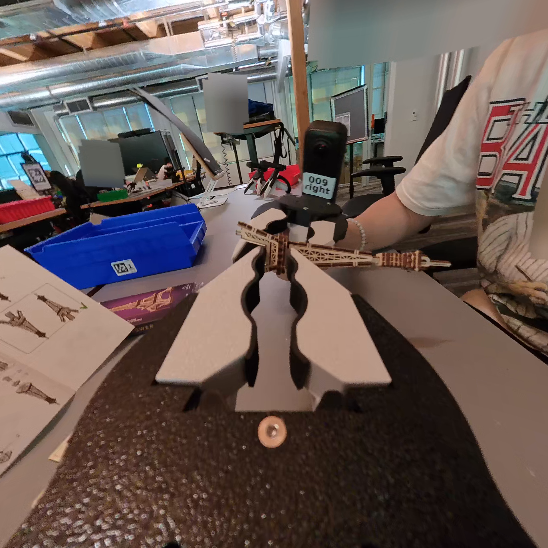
Q: At what distance from the camera does pixel column 206, row 408 appear? Use centimeters. Round it. Reply in plain English.
A: Estimated at 6 centimeters.
Q: Order pixel column 54, row 353 and pixel column 301, row 304 by distance to the camera: which is closest? Reply in plain English.
A: pixel column 301, row 304
Q: I want to know how far pixel column 185, row 380 is from the camera. Use centimeters. Round it. Reply in plain English.
A: Around 6 centimeters.
Q: How much distance separates the camera from pixel column 245, row 361? Use centimeters. Round it. Reply in plain English.
A: 7 centimeters, roughly.
Q: I want to know how far pixel column 45, row 344 is from the camera. Use centimeters. Round it. Reply in plain English.
A: Roughly 25 centimeters.
Q: Give me the depth of pixel column 30, row 224. Use centimeters. Round it. Reply in plain English.
A: Its depth is about 161 centimeters.
